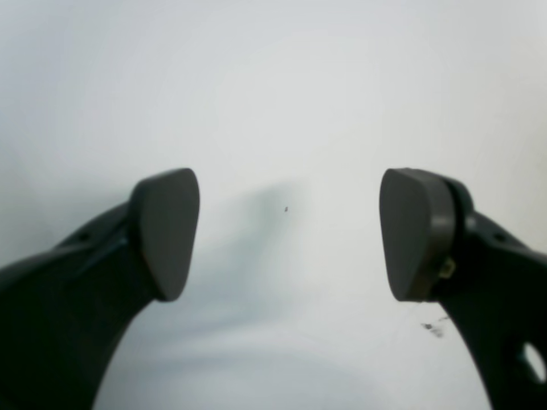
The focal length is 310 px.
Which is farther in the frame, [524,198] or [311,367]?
[311,367]

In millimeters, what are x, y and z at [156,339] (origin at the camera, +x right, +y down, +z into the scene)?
(-102, 119, 280)

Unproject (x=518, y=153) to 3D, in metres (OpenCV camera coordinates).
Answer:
(0.127, -0.027, 0.150)

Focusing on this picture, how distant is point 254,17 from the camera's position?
0.18 m

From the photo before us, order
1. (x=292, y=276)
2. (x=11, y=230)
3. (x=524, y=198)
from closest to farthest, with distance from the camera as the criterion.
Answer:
1. (x=524, y=198)
2. (x=292, y=276)
3. (x=11, y=230)

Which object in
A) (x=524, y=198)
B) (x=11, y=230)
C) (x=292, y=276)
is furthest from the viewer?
(x=11, y=230)

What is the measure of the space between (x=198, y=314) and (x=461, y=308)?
0.722ft

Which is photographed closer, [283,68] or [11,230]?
[283,68]

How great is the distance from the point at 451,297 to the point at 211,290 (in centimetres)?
19.6

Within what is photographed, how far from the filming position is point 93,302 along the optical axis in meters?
0.07

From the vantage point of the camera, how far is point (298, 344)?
0.756 feet

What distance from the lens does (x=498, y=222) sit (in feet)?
0.53

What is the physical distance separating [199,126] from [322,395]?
0.22m

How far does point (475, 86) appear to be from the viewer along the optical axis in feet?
0.49

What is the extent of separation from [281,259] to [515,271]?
164 millimetres

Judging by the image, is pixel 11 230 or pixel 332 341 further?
pixel 11 230

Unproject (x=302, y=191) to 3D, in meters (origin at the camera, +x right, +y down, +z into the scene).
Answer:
(0.019, -0.008, 0.197)

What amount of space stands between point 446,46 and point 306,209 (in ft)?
0.38

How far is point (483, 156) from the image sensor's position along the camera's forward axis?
0.16m

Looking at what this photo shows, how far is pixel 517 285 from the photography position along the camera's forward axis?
0.193 ft

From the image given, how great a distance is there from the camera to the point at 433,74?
0.507ft

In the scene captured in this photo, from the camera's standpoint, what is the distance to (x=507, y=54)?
141mm
